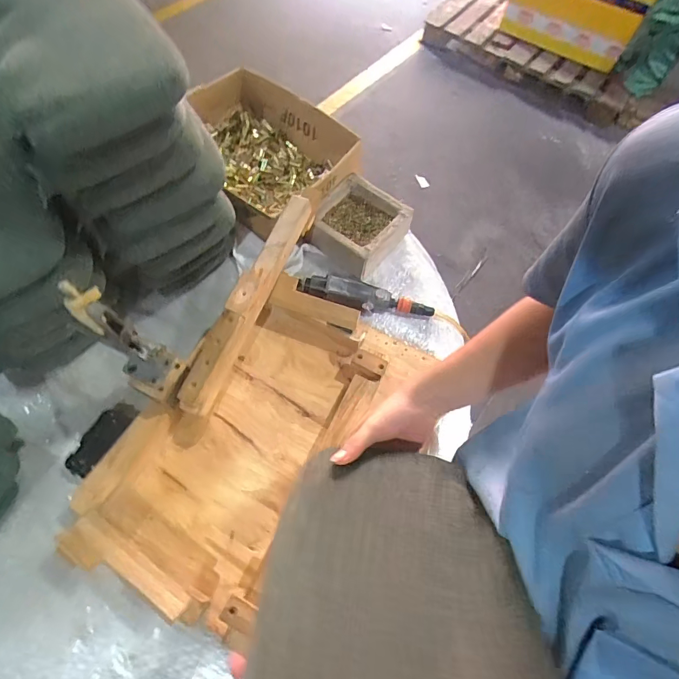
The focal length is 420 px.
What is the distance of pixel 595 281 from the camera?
0.26 metres

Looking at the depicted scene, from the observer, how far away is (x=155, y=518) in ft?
2.12

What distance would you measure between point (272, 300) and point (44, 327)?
1.200 feet

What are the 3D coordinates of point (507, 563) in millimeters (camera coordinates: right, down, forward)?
(143, 191, 362)

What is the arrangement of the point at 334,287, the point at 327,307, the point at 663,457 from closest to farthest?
the point at 663,457 < the point at 327,307 < the point at 334,287

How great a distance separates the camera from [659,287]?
216mm

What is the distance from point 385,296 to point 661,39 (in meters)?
1.79

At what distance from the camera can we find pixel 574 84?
6.522ft

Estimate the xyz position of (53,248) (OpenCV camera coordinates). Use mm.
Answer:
(-402, -127, 595)

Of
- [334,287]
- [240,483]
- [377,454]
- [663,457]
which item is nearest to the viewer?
[663,457]

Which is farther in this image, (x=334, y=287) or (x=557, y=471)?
(x=334, y=287)

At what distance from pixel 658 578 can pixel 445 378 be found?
30.1 centimetres

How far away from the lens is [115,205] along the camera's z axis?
0.60 metres

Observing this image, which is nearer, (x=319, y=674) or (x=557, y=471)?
(x=557, y=471)

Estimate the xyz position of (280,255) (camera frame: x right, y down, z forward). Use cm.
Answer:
(-9.7, -13.8, 69.8)

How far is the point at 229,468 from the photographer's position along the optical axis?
2.260 ft

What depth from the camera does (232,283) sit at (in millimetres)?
905

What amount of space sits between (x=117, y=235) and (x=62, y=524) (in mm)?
458

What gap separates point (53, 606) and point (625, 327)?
2.579 feet

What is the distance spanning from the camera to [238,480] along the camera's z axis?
0.68 meters

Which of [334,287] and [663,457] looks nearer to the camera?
[663,457]

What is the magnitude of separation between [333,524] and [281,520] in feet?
0.17

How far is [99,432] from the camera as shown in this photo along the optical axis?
70.6 centimetres
